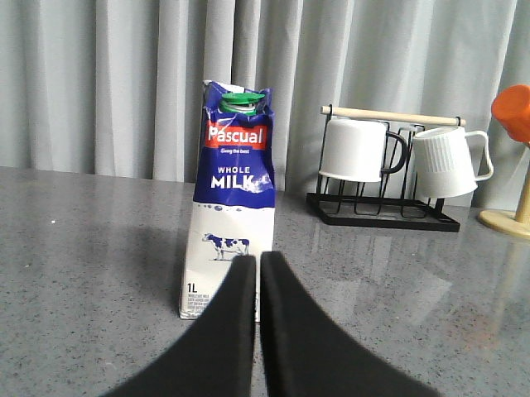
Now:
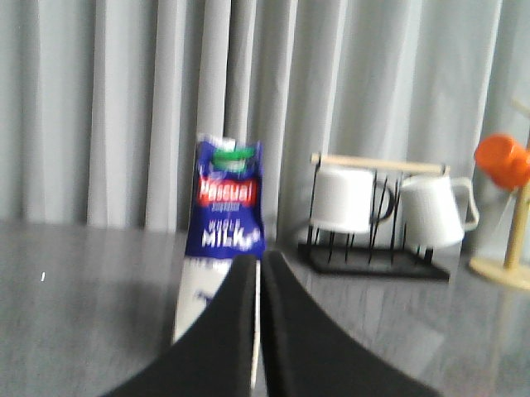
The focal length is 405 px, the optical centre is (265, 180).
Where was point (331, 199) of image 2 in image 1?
[342, 150]
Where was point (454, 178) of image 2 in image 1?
[469, 131]
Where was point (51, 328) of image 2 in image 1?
[63, 269]
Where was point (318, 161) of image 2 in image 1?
[329, 113]
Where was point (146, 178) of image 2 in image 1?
[154, 129]
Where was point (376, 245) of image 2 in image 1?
[386, 195]
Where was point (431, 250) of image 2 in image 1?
[441, 201]
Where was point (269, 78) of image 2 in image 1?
[279, 25]
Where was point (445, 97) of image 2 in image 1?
[464, 45]
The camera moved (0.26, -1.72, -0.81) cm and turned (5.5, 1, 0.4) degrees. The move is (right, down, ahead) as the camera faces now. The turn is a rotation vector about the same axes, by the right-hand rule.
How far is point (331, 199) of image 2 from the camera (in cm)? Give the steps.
Same point in image 1: (342, 150)
Lens distortion: small
With the camera's turn undone = (342, 150) rotated by (-5.5, -1, -0.4) degrees = (334, 188)
Shift in y = 188 - 199 = -11 px
Pixels from centre = 188 - 180 = 8 px
Depth = (focal length × move down - pixels from centre × move ahead) / shift = (405 × (-1.72) - 8 × (-0.81)) / (-11) = (-696.6 - (-6.48)) / (-11) = -690.12 / (-11) = 62.7 cm
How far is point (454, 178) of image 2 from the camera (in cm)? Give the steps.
Same point in image 1: (469, 131)
Lens distortion: small
With the camera's turn undone = (469, 131) rotated by (-5.5, -1, -0.4) degrees = (459, 169)
Shift in y = 169 - 178 = -9 px, too small to triangulate
Depth by eye ≈ 82.6 cm
